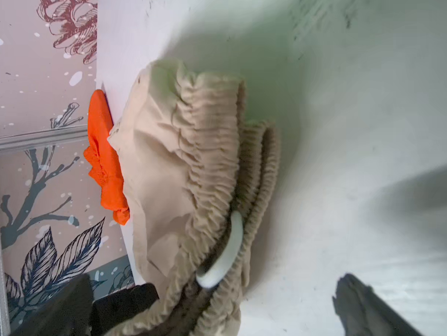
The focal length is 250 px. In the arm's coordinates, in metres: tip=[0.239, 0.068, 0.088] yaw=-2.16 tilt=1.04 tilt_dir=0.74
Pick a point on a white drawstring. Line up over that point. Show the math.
White drawstring: at (227, 252)
Going straight down, the gripper lands at: (334, 225)
Error right in the picture ≈ -0.020 m
Error up in the picture ≈ -0.008 m
Picture right, in the arm's axes = (cos(yaw), sin(yaw)) = (cos(-2.16), sin(-2.16)) = (-0.556, -0.831)
Picture up, in the arm's axes = (-sin(yaw), cos(yaw)) = (0.831, -0.556)
Move = error right × picture right + error up × picture up = -0.020 × (-0.556, -0.831) + (-0.008) × (0.831, -0.556) = (0.004, 0.021) m
Goal = tip + move = (0.239, 0.068) + (0.004, 0.021) = (0.243, 0.089) m
Distance to move = √(0.004² + 0.021²) = 0.021 m
Already lined up (within 0.02 m)? 0.021 ≥ 0.02, so no
